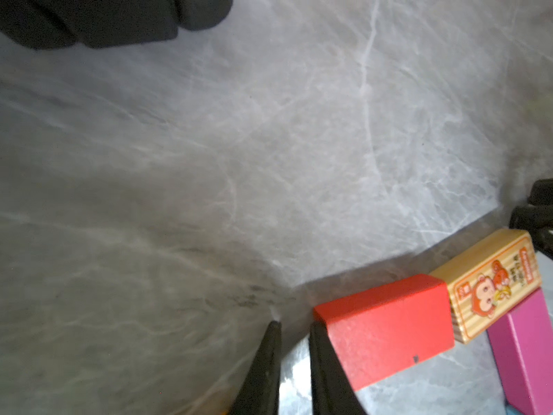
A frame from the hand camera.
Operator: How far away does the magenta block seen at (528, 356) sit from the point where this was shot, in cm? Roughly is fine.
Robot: 11 centimeters
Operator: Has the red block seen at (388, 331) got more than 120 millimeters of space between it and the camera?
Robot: nope
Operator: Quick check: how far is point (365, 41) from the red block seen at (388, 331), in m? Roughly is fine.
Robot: 0.13 meters
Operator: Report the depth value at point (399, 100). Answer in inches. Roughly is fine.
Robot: 4 inches
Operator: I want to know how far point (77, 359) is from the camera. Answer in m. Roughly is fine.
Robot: 0.09 meters
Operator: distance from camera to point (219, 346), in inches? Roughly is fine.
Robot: 4 inches
